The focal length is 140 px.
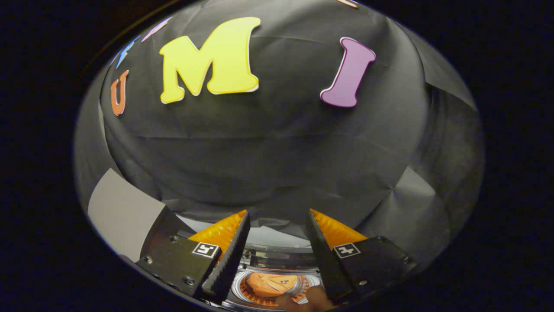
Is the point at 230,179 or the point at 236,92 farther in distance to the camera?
the point at 230,179

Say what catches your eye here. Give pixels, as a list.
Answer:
- pale grey panel (123, 216)
- orange garment (272, 284)
- washing machine (277, 260)

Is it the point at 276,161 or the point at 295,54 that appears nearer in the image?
the point at 295,54

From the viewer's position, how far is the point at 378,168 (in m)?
0.43

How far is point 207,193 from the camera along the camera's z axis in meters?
0.68

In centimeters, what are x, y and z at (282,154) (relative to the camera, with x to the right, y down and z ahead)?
(0.5, -1.3, 48.0)

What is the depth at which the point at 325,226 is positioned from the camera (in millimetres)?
104

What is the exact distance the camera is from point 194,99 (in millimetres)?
322

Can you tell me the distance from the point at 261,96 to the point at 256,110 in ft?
0.16

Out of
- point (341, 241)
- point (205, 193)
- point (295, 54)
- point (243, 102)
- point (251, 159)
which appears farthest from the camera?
point (205, 193)

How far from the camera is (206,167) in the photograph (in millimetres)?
533

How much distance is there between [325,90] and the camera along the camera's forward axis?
0.32 m

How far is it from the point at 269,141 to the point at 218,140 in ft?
0.57

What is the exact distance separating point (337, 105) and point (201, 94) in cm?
39.8

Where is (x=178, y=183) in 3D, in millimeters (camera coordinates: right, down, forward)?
(-599, 174, 642)

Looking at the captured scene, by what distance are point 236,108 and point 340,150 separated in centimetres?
36.7

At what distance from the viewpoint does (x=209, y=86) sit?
0.957 feet

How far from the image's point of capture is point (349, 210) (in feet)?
1.92
